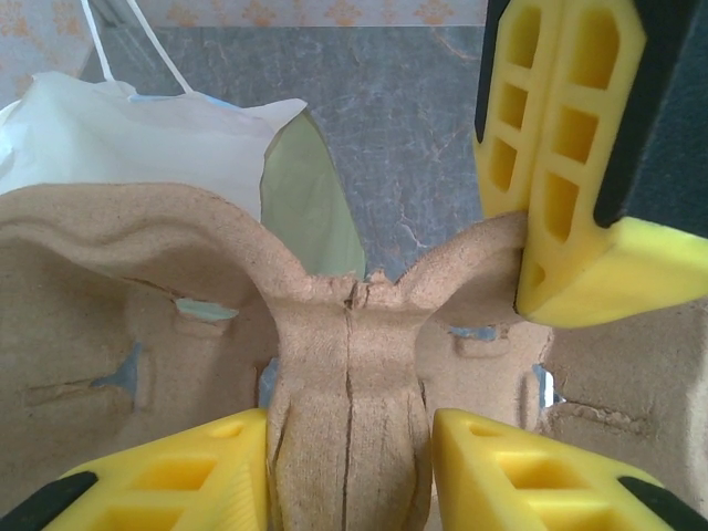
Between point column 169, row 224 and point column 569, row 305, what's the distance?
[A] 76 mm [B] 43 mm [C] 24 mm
A
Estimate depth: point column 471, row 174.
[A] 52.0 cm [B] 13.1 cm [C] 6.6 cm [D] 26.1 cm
A
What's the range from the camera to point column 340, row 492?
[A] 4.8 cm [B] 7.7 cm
B
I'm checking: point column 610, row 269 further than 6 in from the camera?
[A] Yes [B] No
B
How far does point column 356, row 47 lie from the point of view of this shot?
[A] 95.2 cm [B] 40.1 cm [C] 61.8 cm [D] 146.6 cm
C
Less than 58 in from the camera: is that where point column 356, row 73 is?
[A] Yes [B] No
A
